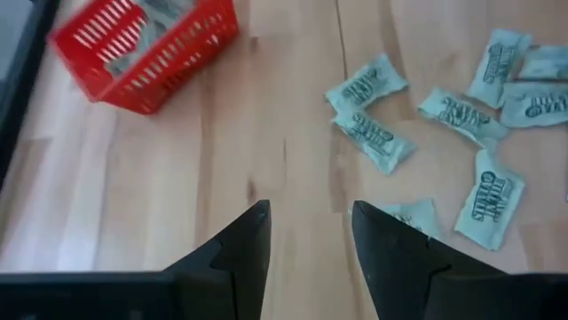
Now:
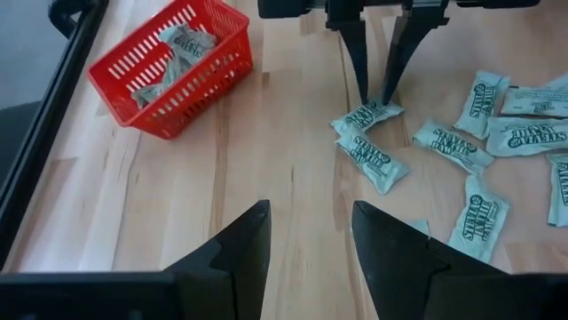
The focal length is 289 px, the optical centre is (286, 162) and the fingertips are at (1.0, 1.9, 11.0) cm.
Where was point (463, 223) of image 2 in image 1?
[473, 203]
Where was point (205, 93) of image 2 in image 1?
[185, 62]
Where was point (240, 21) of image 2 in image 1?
out of view
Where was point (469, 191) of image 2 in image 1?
[479, 167]
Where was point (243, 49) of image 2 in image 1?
[226, 10]
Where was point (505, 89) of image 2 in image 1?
[524, 50]
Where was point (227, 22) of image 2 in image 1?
out of view
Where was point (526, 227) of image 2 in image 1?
[542, 205]
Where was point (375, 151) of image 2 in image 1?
[376, 128]
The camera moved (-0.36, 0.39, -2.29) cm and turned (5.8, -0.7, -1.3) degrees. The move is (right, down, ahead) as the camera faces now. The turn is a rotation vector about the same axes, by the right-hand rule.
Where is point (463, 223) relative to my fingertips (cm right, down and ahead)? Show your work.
Match in image 1: (473, 203)
Lens distortion: small
Without the rotation = (473, 203) rotated by (-5.8, 0.7, 1.3) degrees = (481, 238)
Shift in x = 481 − 463 = 18 px
Pixels from centre = 481 − 286 = 195 px
Depth = (focal length × move right − pixels from centre × move ahead) ÷ shift = (289 × (-0.36) − 195 × (-2.29)) ÷ 18 = (-104.04 − (-446.55)) ÷ 18 = 342.51 ÷ 18 = 19.0 cm
Right of the camera ≈ 11.8 cm
Down from the camera ≈ 4.1 cm
From the fingertips = (right, down, depth) − fingertips = (11.8, 4.1, 19.0) − (1.0, 1.9, 11.0) = (10.8, 2.2, 8.0) cm
Between the fingers? no
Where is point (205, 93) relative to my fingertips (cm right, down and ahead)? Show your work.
Match in image 1: (185, 62)
Lens distortion: small
Without the rotation = (185, 62) rotated by (-5.8, 0.7, 1.3) degrees = (194, 92)
Shift in x = 194 − 205 = -11 px
Pixels from centre = 194 − 286 = -92 px
Depth = (focal length × move right − pixels from centre × move ahead) ÷ shift = (289 × (-0.36) − (-92) × (-2.29)) ÷ (-11) = (-104.04 − 210.68) ÷ (-11) = -314.72 ÷ (-11) = 28.6 cm
Right of the camera = (x − centre x) × depth ÷ focal length = (205 − 286) × 28.6 ÷ 289 = -8.0 cm
Down from the camera = (y − centre y) × depth ÷ focal length = (93 − 162) × 28.6 ÷ 289 = -6.8 cm
From the fingertips = (right, down, depth) − fingertips = (-8.0, -6.8, 28.6) − (1.0, 1.9, 11.0) = (-9.0, -8.7, 17.6) cm
Between the fingers? no
